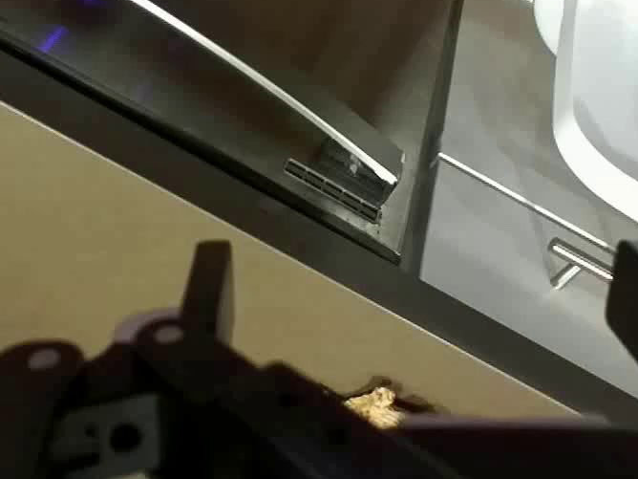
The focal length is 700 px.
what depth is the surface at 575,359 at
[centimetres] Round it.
47 cm
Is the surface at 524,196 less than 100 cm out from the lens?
yes
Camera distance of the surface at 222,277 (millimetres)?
137 mm
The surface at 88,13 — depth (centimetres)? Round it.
46 cm
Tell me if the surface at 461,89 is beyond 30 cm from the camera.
yes
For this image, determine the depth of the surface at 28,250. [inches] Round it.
18 in
